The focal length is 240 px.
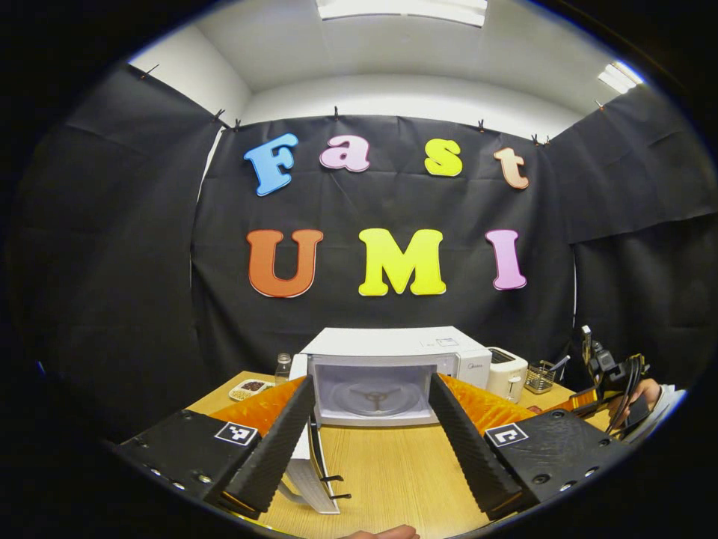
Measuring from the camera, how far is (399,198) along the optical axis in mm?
936

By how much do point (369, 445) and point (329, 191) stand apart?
3.198 ft

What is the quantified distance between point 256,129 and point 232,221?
0.589 meters

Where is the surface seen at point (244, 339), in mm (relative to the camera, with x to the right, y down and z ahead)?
(-446, 300, 808)

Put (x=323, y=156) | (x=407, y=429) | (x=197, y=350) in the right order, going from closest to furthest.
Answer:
(x=407, y=429)
(x=197, y=350)
(x=323, y=156)

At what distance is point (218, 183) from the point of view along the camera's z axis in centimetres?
85.9

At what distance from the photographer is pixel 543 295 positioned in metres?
0.806

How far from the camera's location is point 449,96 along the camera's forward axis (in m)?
1.034

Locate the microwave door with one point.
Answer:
[310, 471]

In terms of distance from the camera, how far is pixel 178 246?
0.720 metres

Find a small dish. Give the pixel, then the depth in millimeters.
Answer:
(250, 388), 591 millimeters

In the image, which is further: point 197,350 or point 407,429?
point 197,350

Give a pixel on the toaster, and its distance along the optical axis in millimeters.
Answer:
(507, 373), 442 millimeters

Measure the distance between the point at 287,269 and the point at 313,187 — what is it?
0.399 metres

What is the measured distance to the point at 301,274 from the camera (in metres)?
0.866

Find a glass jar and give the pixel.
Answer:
(283, 367)

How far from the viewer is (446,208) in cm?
92.2

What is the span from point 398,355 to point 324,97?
144.1 centimetres

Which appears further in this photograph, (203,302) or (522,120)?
(522,120)

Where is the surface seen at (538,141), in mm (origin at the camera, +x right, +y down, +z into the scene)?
(1090, -924, 965)

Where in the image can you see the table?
[397, 471]

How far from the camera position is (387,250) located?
89.6cm

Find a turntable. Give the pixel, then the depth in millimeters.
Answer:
(375, 397), 508 millimeters
